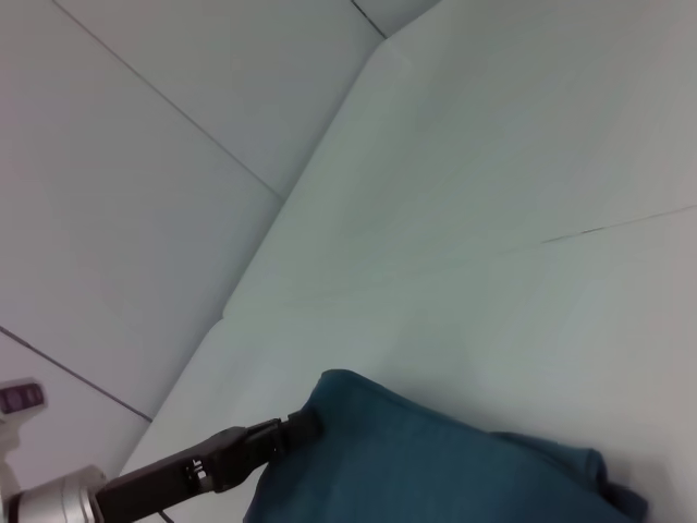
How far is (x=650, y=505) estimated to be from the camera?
29.7 cm

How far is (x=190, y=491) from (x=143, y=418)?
480 mm

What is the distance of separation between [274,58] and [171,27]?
0.546 feet

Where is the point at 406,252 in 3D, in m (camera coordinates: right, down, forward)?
(0.049, -0.011, 0.614)

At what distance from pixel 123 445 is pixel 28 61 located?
1.589 ft

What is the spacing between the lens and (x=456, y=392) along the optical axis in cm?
43.9

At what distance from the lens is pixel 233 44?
97.8cm

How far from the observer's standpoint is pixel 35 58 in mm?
806

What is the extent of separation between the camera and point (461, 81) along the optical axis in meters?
0.777

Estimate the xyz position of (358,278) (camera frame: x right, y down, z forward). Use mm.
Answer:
(4, 14, 655)

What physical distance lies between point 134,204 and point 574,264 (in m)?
0.621

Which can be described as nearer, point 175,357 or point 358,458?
point 358,458

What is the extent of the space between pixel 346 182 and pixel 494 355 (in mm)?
463

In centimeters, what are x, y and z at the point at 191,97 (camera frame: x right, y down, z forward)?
(-22.9, -23.4, 93.2)

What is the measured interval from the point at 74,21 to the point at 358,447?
68.3cm

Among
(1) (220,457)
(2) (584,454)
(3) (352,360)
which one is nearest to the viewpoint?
(2) (584,454)

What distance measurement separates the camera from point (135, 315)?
860 mm

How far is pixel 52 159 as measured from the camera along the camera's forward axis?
81.4 centimetres

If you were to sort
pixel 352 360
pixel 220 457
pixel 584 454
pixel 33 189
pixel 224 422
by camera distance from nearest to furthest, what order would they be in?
1. pixel 584 454
2. pixel 220 457
3. pixel 352 360
4. pixel 224 422
5. pixel 33 189

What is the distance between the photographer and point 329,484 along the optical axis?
438mm

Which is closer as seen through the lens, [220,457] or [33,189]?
[220,457]

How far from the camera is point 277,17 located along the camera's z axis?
1026 millimetres

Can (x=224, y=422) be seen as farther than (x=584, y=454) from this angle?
Yes
